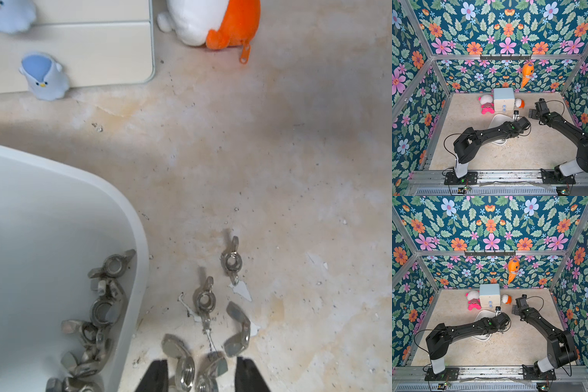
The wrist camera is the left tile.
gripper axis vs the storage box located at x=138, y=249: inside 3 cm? No
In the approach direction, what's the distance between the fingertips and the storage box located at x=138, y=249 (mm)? About 56 mm
